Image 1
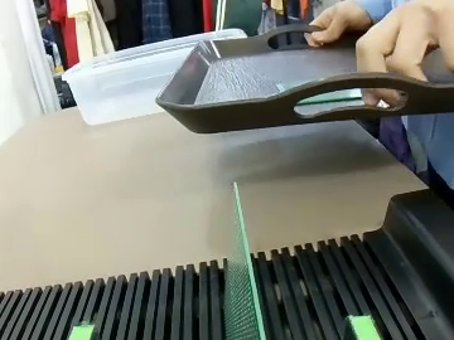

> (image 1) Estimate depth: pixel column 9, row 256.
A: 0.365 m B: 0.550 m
A
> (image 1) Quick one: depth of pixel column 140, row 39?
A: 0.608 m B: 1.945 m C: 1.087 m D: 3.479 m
B
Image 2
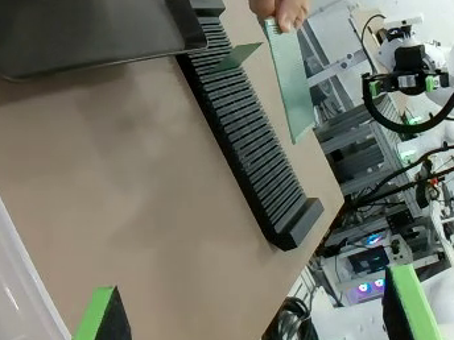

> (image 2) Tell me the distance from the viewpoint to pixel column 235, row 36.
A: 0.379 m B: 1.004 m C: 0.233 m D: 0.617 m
B
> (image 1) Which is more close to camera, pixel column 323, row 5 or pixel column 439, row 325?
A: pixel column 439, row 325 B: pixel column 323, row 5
A
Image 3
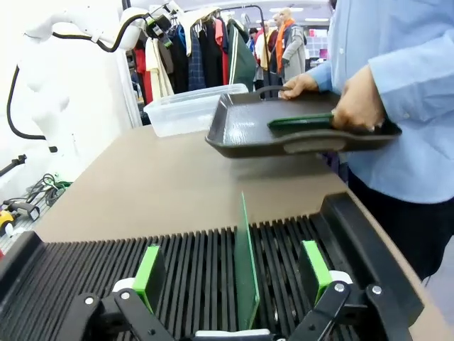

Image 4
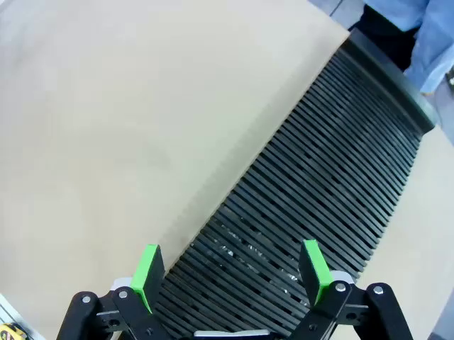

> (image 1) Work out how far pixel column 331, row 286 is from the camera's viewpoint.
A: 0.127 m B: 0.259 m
B
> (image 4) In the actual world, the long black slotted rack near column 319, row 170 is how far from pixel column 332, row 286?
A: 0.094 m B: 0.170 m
B
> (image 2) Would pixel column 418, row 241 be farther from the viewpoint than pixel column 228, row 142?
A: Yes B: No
A
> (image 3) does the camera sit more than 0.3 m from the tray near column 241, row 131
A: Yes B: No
A
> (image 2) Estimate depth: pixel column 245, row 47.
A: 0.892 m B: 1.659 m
A
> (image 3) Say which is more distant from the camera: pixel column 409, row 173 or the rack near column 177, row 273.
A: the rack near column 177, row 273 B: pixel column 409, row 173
B
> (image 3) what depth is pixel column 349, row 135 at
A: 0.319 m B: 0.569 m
A
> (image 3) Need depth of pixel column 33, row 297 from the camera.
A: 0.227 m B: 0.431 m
A
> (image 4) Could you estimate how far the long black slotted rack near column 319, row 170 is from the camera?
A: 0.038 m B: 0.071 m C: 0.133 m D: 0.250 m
D
